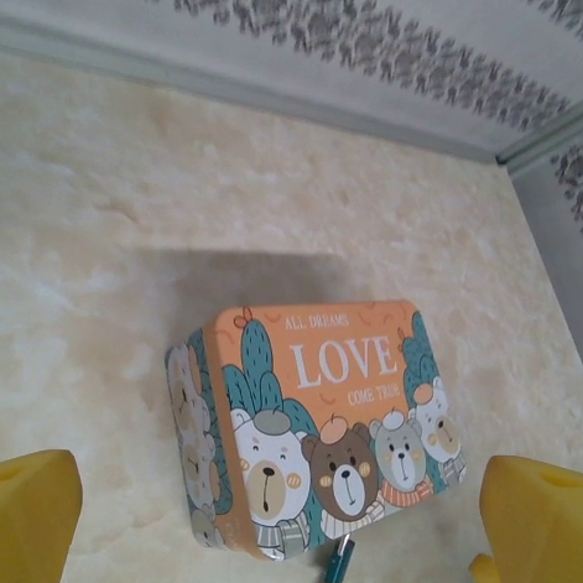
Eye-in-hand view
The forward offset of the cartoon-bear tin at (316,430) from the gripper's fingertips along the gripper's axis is 14 centimeters.
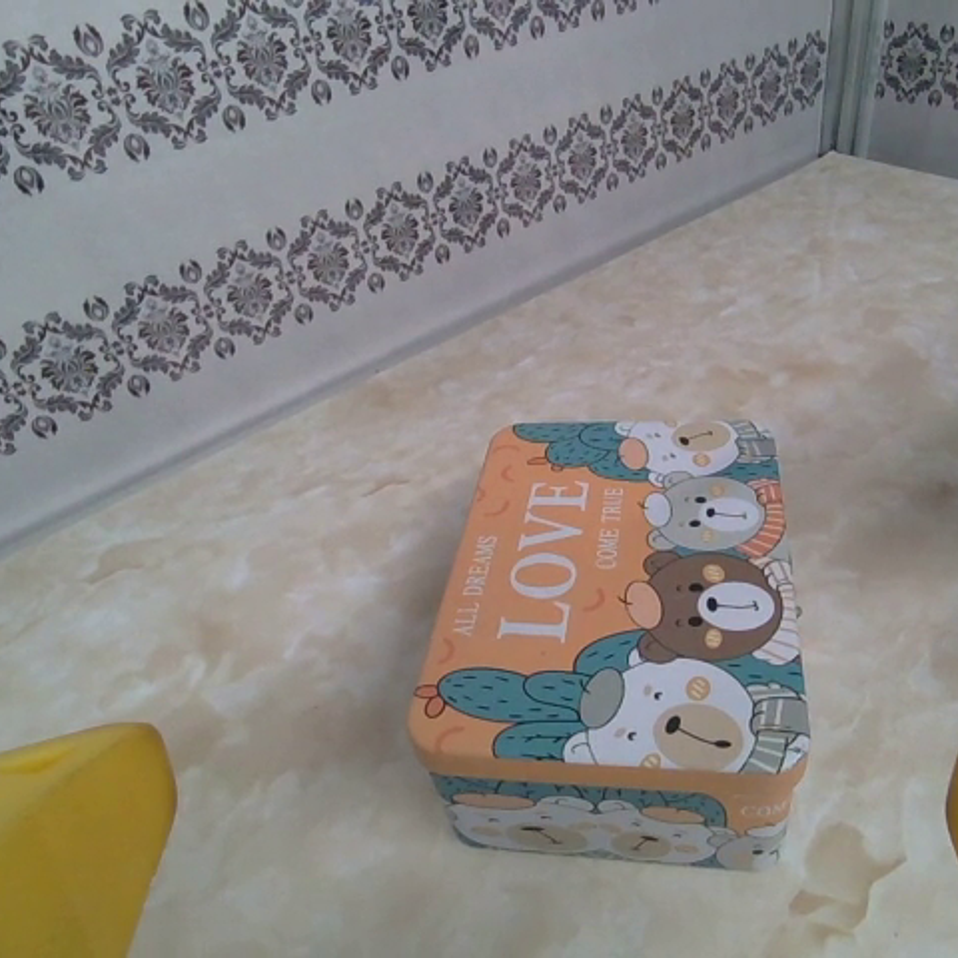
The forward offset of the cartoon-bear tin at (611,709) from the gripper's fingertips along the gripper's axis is 13 centimeters.
